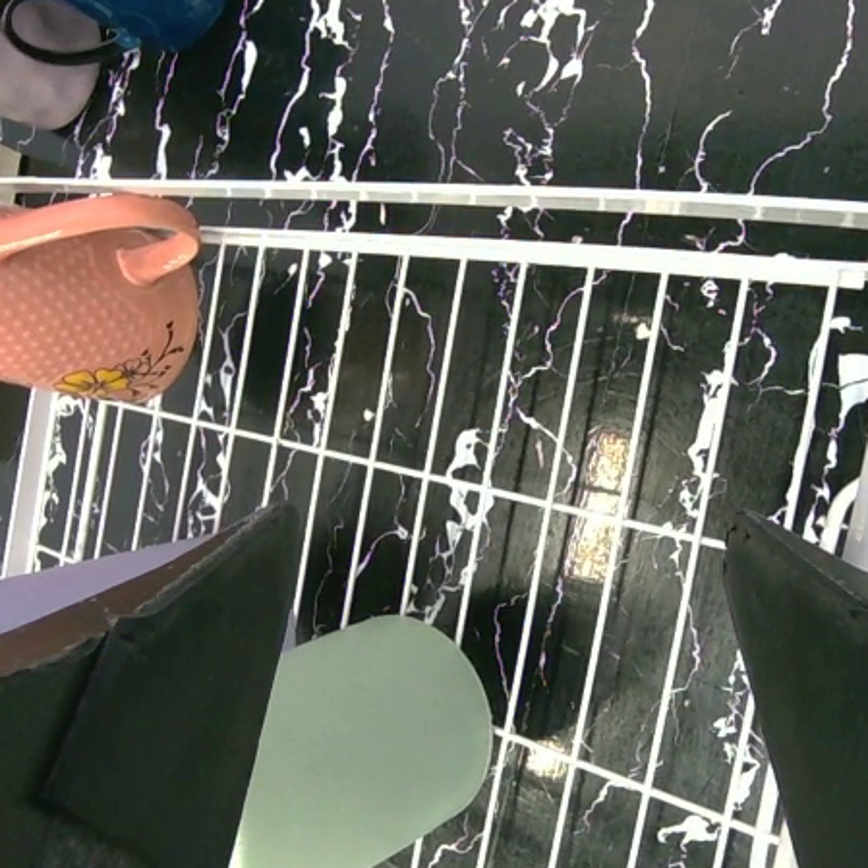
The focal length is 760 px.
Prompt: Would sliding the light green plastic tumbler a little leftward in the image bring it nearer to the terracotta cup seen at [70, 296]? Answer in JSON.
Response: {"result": "yes"}

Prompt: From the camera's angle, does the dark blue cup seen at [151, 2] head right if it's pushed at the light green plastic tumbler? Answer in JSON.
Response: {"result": "yes"}

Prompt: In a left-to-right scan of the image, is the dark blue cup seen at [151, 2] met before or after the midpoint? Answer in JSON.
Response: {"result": "before"}

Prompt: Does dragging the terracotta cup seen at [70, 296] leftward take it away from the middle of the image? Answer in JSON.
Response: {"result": "yes"}

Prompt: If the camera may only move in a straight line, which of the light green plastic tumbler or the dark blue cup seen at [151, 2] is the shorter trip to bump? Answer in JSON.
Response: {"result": "the light green plastic tumbler"}

